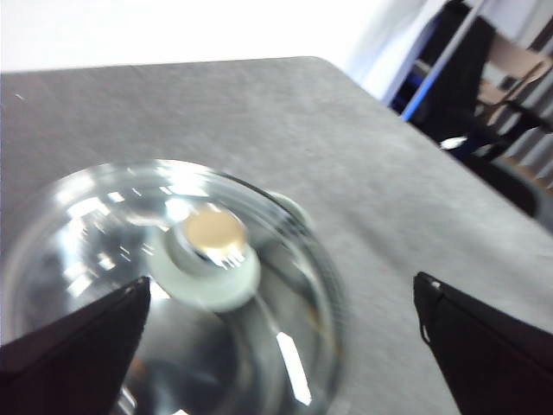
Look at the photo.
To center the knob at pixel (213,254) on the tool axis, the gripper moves 4 centimetres left and 4 centimetres down.
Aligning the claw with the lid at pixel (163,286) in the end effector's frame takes 7 centimetres left and 6 centimetres down.
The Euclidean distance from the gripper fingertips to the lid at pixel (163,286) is 13 centimetres.
